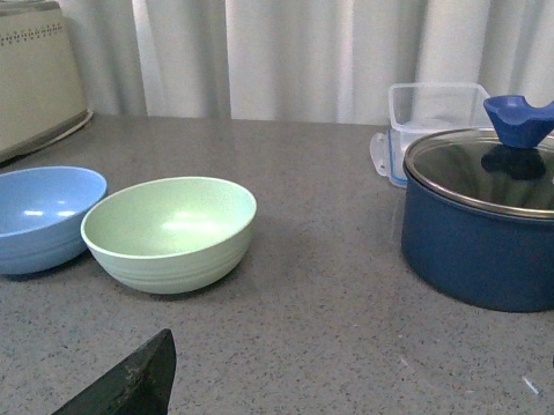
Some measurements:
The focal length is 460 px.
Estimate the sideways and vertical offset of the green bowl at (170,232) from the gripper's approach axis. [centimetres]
Left 14.5 cm, down 13.8 cm.
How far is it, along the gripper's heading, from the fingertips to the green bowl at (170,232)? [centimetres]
29.4 cm.
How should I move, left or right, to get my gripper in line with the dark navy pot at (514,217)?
Right.
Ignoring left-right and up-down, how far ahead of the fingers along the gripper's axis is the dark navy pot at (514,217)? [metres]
0.192 m.
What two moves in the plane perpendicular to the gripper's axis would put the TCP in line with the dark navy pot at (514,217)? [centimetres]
Right 11.9 cm, down 6.9 cm.
